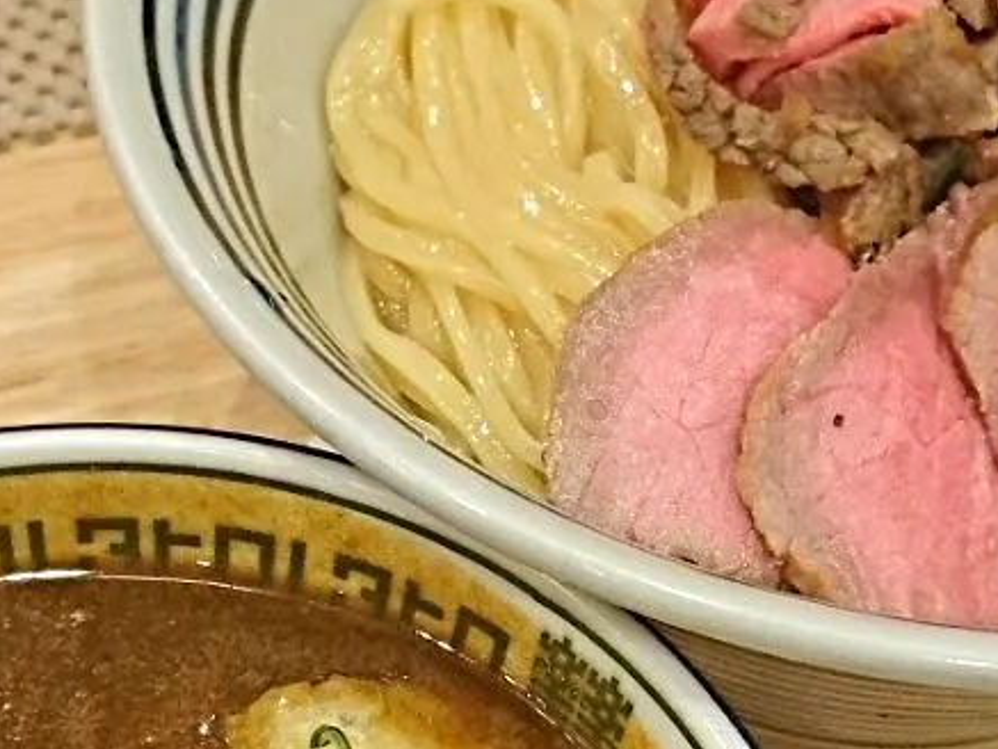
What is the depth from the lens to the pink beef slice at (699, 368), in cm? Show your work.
Edges: (742, 200), (653, 555)
True size parallel to the image plane ≈ 4.9 cm
Apparent size = √((742 − 653)² + (555 − 200)²) = 366 px
Focal length ≈ 2530 px
Depth = focal length × true size ÷ apparent size = 2530 × 4.9 ÷ 366 = 33.9 cm
